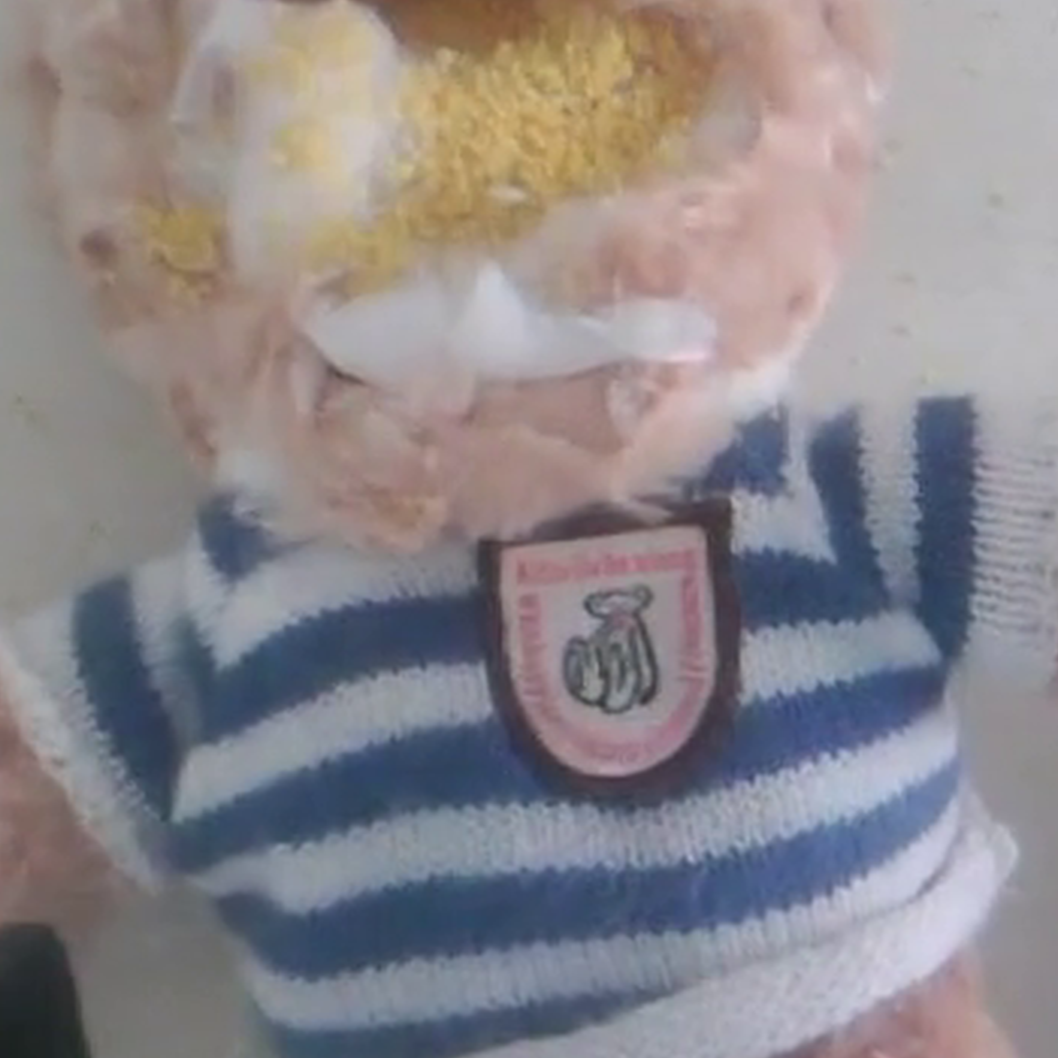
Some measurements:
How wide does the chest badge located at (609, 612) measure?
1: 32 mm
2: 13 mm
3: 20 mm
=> 1
